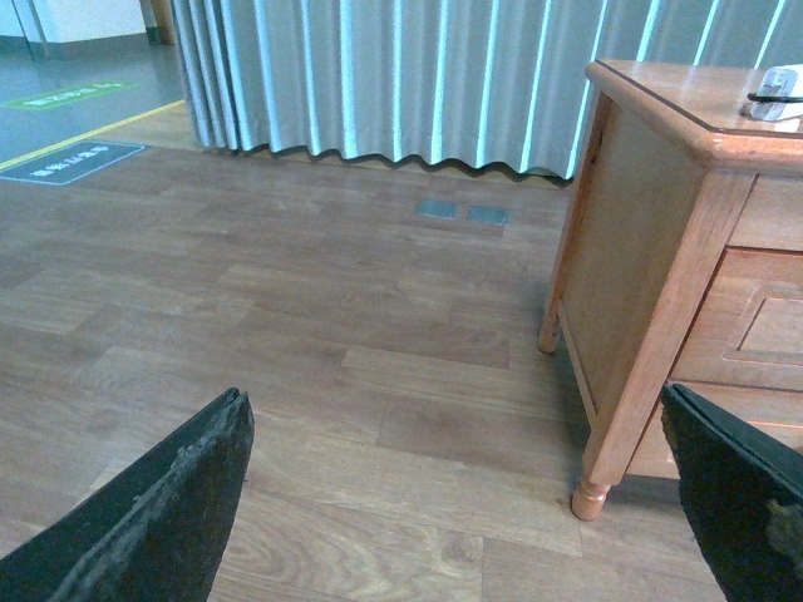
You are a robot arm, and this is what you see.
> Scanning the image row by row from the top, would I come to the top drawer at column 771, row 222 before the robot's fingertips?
yes
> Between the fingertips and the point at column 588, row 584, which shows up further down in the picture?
the point at column 588, row 584
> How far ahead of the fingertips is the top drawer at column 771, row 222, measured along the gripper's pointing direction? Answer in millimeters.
311 millimeters
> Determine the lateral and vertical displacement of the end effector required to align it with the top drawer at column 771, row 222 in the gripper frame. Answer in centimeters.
29.7 centimeters right, then 7.7 centimeters down
